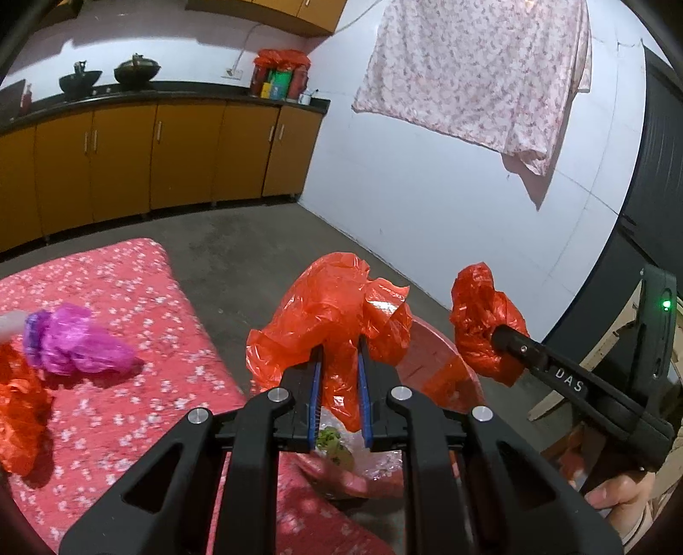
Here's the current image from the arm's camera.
**What's the range from the camera to the spot at pixel (352,387)?
A) 39.6 cm
B) 10.3 cm
C) 77.8 cm
D) 20.2 cm**
B

**how far is it the spot at pixel (352,387) to the spot at pixel (329,184)
A) 180.1 cm
B) 365.5 cm
C) 43.7 cm
D) 88.7 cm**
A

**Which is the more faraway one, the spot at pixel (556,331) or the spot at pixel (395,94)?
A) the spot at pixel (395,94)
B) the spot at pixel (556,331)**
A

**From where this photo was taken, how far away is the spot at pixel (329,184)?
A) 176.2 cm
B) 344.8 cm**
A

